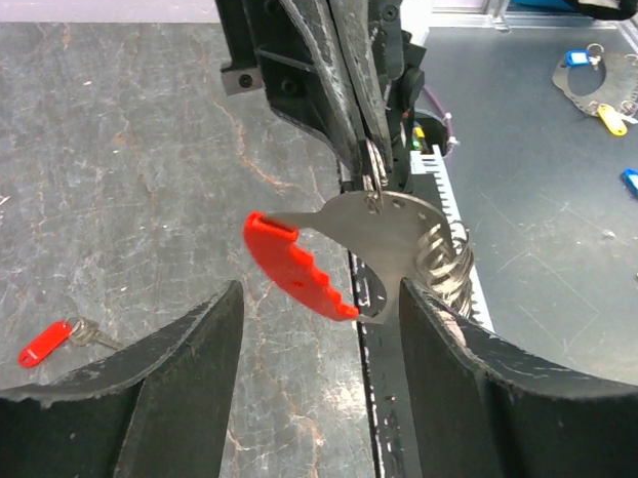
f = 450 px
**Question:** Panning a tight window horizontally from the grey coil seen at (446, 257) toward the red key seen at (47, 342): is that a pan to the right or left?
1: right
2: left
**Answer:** 2

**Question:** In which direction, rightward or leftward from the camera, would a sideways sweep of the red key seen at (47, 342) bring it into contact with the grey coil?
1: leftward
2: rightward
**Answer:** 2

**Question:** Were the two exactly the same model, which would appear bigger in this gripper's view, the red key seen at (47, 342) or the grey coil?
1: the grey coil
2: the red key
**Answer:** 1

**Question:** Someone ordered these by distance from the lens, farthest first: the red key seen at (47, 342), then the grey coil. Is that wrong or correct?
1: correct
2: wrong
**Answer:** 1

